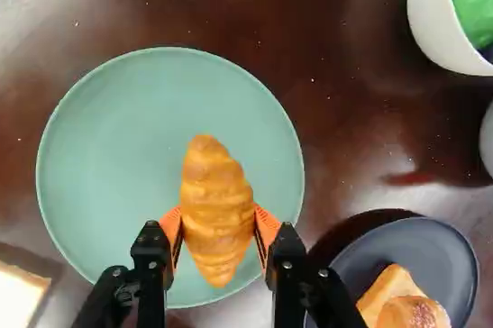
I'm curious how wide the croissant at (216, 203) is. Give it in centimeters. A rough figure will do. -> Close to 5 centimetres.
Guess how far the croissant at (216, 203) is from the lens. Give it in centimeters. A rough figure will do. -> 15 centimetres from the camera.
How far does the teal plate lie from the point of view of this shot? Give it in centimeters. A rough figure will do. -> It's 20 centimetres away.
